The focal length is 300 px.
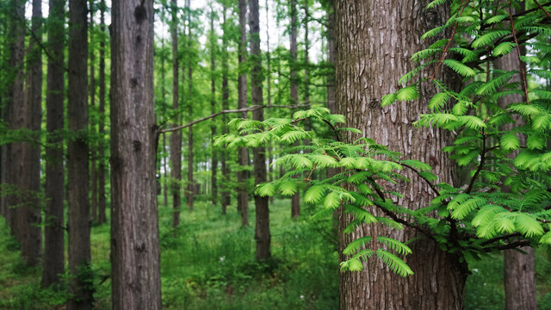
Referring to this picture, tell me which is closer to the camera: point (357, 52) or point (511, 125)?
point (357, 52)

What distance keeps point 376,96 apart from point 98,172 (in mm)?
16878

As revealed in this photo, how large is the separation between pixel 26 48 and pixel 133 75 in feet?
42.9

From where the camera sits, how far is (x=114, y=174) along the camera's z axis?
11.5 feet

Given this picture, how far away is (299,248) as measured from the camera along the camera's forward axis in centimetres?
930

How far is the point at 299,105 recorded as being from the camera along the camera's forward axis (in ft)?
12.7

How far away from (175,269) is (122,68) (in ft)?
21.7

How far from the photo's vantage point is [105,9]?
21.0ft

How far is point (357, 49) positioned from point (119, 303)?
3626 mm

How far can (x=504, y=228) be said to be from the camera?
0.86 metres

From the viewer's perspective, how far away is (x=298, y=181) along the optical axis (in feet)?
4.12

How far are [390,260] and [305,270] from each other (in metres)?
6.65

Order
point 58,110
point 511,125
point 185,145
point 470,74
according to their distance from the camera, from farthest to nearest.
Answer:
point 185,145 → point 58,110 → point 511,125 → point 470,74

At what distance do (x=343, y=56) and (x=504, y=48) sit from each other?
1107 mm

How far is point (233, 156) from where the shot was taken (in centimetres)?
1324

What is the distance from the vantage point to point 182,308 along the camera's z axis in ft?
20.1

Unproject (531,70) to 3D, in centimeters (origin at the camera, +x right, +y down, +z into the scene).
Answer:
(96, -32, 114)

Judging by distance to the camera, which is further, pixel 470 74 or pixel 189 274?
pixel 189 274

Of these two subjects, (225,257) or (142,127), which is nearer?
(142,127)

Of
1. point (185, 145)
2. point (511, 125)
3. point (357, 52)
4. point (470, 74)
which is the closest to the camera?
point (470, 74)

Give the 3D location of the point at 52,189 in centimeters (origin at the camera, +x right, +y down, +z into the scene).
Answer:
(-553, 84, 757)

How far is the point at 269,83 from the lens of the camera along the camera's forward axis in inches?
613

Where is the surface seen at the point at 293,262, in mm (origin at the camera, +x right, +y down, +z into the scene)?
(479, 2907, 8266)
